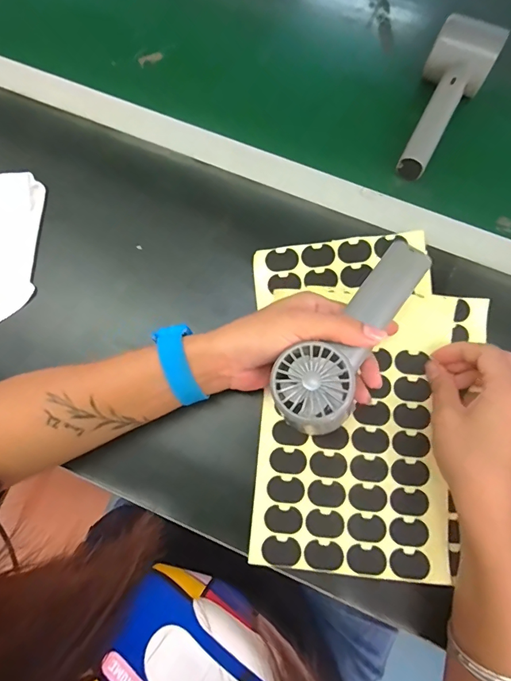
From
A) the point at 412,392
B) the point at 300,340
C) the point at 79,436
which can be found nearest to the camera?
the point at 300,340

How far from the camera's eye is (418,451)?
0.333 metres

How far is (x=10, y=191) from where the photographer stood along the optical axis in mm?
386

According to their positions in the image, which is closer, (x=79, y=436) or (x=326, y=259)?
(x=79, y=436)

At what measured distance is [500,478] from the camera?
0.878ft

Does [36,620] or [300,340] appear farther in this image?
[300,340]

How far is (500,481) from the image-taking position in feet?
0.875

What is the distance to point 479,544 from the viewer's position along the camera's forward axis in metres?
0.262

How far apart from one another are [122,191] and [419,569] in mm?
403

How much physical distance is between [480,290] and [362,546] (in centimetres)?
23.8

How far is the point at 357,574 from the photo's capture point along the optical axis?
31.4 cm

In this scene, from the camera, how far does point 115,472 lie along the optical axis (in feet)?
1.169

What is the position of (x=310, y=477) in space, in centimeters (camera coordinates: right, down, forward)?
(4.4, 10.9, 33.5)

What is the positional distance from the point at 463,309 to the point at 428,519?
0.563 feet

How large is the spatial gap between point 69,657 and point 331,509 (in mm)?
200

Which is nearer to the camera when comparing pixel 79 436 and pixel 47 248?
pixel 79 436

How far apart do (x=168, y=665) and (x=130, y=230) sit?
0.327m

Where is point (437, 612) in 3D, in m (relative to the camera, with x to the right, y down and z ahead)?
(0.139, 0.208, 0.325)

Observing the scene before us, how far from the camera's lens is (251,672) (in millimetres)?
233

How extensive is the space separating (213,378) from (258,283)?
10.6 centimetres

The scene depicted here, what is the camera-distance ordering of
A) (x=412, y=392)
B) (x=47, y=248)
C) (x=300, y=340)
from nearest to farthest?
(x=300, y=340) < (x=412, y=392) < (x=47, y=248)

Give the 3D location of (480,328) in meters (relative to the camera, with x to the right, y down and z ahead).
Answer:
(0.191, -0.011, 0.350)

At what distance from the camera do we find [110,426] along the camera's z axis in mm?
313
